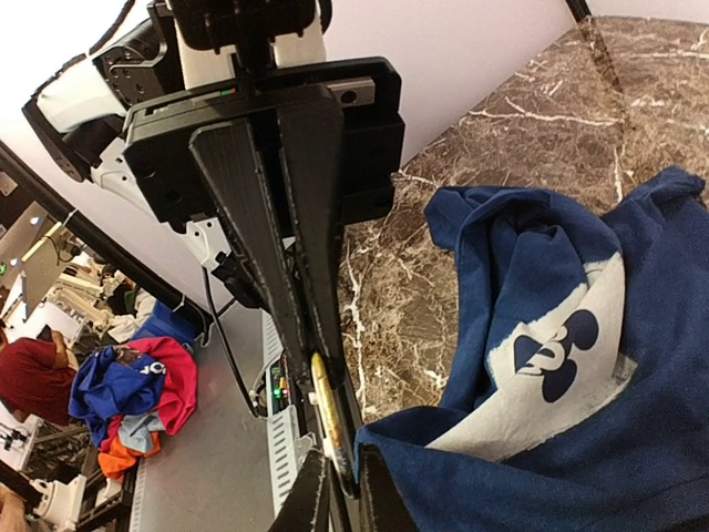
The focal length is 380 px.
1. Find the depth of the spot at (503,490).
142 mm
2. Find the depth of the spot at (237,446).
433 mm
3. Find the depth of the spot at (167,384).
603 mm
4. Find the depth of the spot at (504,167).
433 mm
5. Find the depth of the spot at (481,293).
280 mm
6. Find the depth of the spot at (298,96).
111 mm
